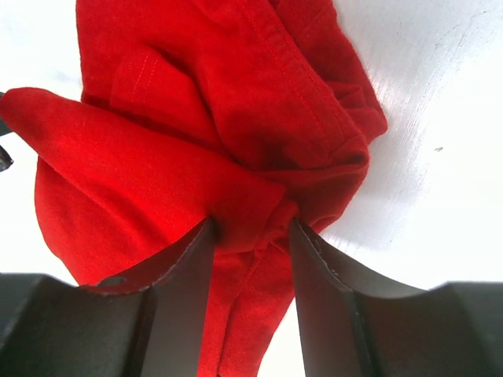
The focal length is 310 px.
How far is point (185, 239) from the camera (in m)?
0.114
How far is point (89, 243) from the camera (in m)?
0.185
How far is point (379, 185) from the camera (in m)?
0.157
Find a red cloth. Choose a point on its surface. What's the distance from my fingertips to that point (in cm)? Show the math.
Where the fingertips would meet: pixel (249, 226), depth ≈ 14.9 cm
Red cloth: pixel (233, 111), depth ≈ 13.9 cm
Ahead = object depth - fingertip depth = 13.9 - 14.9 = -1.0 cm
Right of the fingertips ≈ -0.7 cm
Down from the fingertips ≈ -5.3 cm
Total distance = sqrt(ahead^2 + right^2 + down^2) = sqrt((-1.0)^2 + (-0.7)^2 + (-5.3)^2) = 5.4 cm
